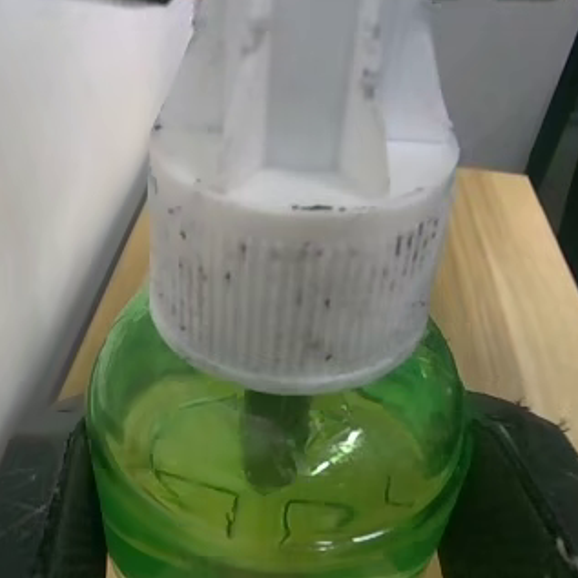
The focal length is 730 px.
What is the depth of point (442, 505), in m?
0.075
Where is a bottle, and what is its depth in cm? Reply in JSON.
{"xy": [272, 491], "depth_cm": 6.9}
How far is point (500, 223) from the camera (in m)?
0.509
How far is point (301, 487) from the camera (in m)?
0.069
